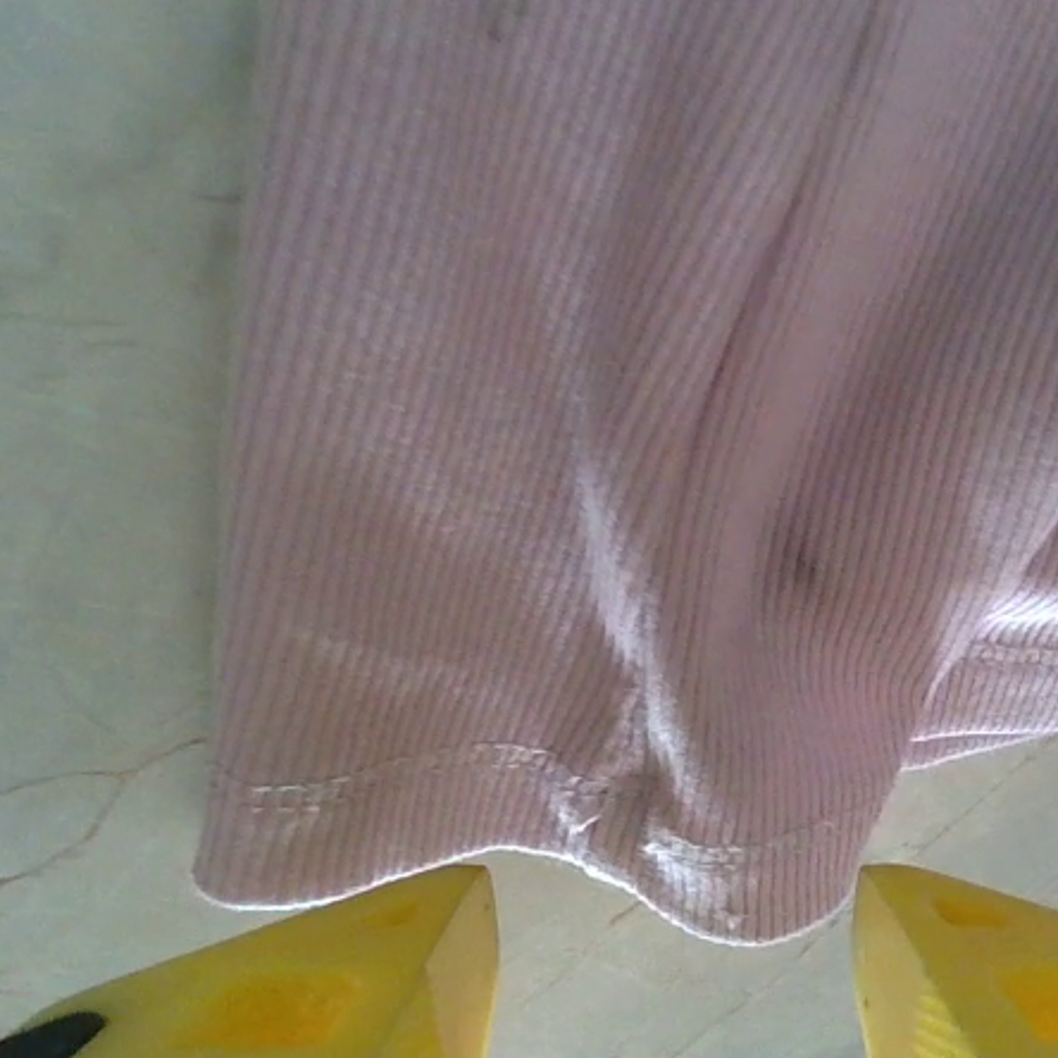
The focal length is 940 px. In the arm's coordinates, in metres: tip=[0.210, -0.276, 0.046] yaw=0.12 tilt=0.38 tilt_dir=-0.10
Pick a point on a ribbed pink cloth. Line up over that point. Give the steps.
Ribbed pink cloth: pixel (780, 396)
Where the gripper would land: (588, 733)
Error right in the picture ≈ 0.023 m
Error up in the picture ≈ 0.041 m
Picture right, in the arm's axes = (cos(yaw), sin(yaw)) = (cos(0.12), sin(0.12)) = (0.993, 0.120)
Picture up, in the arm's axes = (-sin(yaw), cos(yaw)) = (-0.120, 0.993)
Move = error right × picture right + error up × picture up = 0.023 × (0.993, 0.120) + 0.041 × (-0.120, 0.993) = (0.018, 0.043) m
New position = tip + move = (0.210, -0.276) + (0.018, 0.043) = (0.228, -0.233) m
Length of the move = √(0.018² + 0.043²) = 0.047 m
Lined up before the move (within 0.02 m)? 0.047 ≥ 0.02, so no
